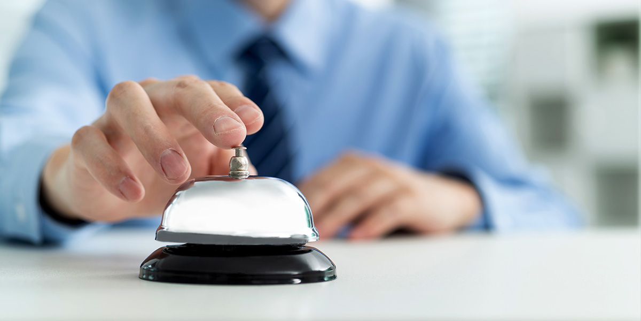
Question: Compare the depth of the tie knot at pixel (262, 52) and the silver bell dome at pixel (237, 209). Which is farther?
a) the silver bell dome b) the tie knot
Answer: b) the tie knot

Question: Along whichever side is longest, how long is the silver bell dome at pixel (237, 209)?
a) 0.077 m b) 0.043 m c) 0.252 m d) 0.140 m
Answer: a) 0.077 m

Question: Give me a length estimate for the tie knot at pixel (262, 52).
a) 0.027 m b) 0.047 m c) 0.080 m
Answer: b) 0.047 m

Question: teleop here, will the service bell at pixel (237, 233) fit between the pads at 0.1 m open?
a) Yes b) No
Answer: a) Yes

